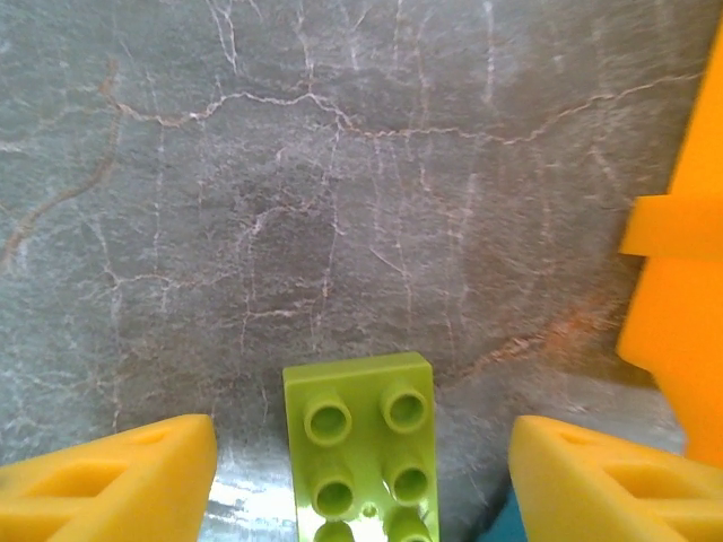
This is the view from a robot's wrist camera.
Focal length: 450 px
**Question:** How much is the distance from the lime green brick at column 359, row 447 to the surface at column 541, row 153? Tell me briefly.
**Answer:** Looks like 79 millimetres.

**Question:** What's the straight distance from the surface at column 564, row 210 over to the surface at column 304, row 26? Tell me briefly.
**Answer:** It comes to 73 millimetres.

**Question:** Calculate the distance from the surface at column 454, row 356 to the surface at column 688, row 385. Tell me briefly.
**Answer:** Around 46 millimetres.

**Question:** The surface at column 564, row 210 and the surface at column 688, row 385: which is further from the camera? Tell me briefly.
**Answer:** That would be the surface at column 564, row 210.

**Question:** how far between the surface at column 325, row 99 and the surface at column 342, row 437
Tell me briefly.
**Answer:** I'd say 70 millimetres.

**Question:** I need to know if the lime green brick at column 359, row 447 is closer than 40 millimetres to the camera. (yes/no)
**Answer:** no

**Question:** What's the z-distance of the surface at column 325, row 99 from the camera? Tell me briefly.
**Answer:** Depth: 94 millimetres.

